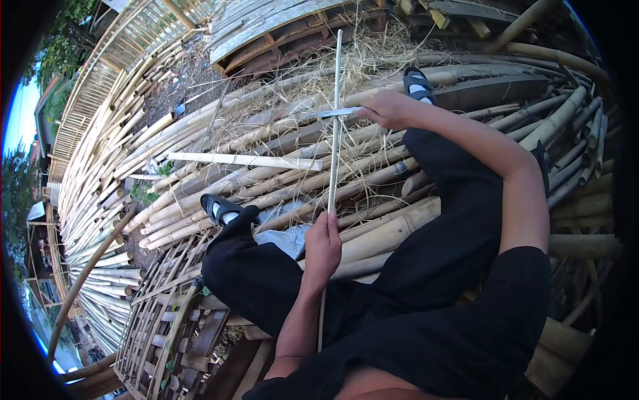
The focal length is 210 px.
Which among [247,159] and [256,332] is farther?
[247,159]

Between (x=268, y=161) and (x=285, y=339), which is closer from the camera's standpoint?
(x=285, y=339)

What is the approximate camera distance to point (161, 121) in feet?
3.952

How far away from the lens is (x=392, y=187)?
0.721 metres

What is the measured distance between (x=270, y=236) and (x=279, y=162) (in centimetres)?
27.4

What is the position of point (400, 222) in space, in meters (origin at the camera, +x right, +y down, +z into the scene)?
(0.230, 0.083, 0.518)

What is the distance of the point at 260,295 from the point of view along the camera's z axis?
0.393m

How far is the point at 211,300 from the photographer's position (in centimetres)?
55.4

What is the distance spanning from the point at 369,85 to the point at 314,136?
0.322 metres

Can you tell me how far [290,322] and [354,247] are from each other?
0.933 ft

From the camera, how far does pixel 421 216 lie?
495 mm

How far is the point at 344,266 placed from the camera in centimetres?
48.6

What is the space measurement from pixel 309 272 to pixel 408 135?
495 mm

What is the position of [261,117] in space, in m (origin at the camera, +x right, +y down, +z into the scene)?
(-0.246, -0.338, 0.872)

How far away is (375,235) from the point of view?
0.543 meters

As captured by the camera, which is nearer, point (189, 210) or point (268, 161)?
point (268, 161)

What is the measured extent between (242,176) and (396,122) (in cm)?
60.7

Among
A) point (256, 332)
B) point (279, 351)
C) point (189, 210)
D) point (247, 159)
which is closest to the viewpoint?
point (279, 351)

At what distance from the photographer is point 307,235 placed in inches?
14.05

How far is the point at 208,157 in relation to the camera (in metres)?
0.885

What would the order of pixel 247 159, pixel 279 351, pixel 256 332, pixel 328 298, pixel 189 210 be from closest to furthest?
1. pixel 279 351
2. pixel 328 298
3. pixel 256 332
4. pixel 247 159
5. pixel 189 210

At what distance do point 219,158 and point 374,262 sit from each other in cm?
76.7

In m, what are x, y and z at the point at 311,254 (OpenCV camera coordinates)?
(-0.007, 0.108, 0.343)
